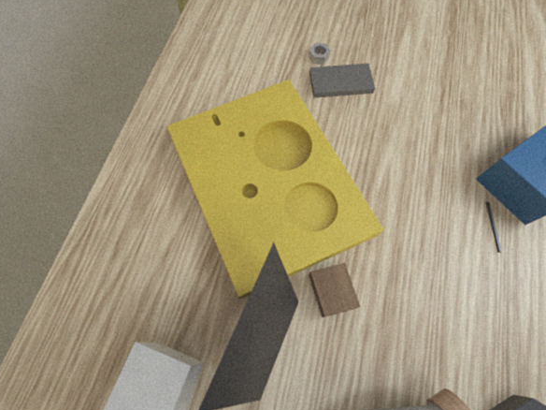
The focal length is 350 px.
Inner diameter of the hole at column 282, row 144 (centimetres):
5
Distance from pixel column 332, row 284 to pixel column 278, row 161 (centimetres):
12
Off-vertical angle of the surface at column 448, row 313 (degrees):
90
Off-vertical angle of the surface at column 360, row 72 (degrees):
90
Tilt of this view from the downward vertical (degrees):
22
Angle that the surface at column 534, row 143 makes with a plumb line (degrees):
90
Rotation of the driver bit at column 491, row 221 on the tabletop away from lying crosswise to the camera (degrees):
90
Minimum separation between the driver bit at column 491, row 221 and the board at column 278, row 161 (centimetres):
9
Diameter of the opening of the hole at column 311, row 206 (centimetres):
4
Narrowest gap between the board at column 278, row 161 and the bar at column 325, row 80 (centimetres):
2
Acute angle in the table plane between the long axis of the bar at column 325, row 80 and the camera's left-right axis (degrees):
5
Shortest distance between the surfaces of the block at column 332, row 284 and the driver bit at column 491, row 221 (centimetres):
13
